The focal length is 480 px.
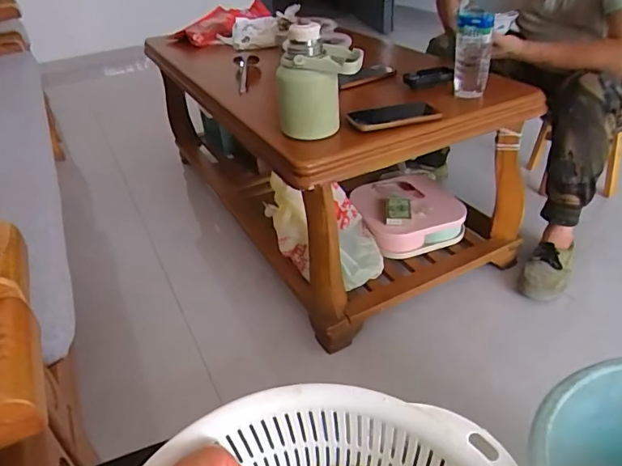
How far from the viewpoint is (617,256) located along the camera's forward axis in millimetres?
1254

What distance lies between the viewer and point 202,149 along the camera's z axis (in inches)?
68.51

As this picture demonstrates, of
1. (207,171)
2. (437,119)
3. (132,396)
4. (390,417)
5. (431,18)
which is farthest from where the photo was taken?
(431,18)

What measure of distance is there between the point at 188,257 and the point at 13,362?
5.949ft

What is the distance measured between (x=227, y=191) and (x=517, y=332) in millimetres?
935

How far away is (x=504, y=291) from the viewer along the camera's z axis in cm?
108.4

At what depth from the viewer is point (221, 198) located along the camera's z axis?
61.48 inches

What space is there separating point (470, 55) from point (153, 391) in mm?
981

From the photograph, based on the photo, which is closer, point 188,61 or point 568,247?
point 568,247

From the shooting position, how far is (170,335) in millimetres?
1159

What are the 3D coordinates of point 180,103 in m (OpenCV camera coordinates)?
(-0.463, -0.457, 1.698)

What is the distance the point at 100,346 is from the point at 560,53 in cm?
119.9

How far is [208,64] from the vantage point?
4.688ft

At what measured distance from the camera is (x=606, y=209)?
1348 millimetres

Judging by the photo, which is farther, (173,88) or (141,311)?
(173,88)

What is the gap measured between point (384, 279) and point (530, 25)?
68.9 centimetres

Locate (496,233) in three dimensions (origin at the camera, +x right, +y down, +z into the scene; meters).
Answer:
(0.417, 0.001, 1.080)

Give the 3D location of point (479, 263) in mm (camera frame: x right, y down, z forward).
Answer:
(377, 68, 1071)

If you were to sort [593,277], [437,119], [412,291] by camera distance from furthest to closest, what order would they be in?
[593,277] > [412,291] > [437,119]

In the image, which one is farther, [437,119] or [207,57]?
[207,57]

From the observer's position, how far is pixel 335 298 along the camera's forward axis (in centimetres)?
90.7

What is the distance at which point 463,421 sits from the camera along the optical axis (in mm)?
308

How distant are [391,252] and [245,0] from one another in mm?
1820
